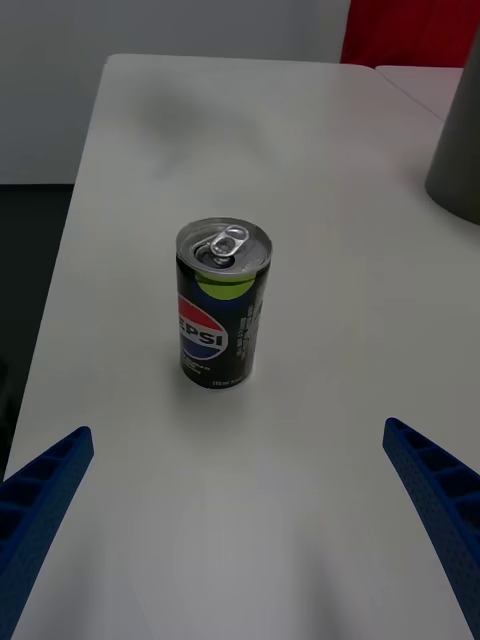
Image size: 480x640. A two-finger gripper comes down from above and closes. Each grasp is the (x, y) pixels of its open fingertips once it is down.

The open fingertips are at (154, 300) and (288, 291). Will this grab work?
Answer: Yes

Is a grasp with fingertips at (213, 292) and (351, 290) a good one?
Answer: No

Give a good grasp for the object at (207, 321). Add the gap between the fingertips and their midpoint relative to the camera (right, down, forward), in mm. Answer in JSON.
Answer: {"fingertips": [[157, 279], [283, 291]], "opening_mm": 73, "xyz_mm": [-9, -22, 227]}

